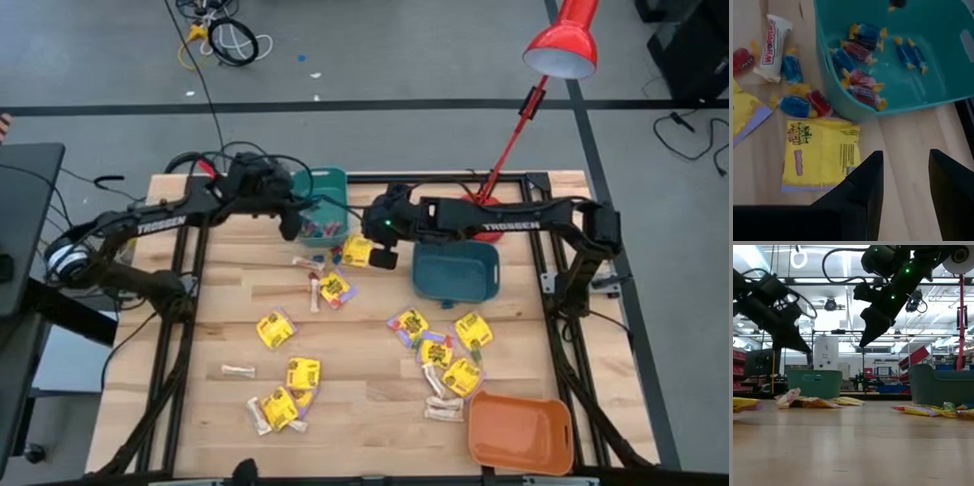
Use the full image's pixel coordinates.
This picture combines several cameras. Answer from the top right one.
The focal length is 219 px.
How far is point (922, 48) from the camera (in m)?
0.333
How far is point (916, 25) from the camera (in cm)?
31.7
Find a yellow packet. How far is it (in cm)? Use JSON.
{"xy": [821, 154], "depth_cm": 22.3}
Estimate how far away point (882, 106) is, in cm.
27.1
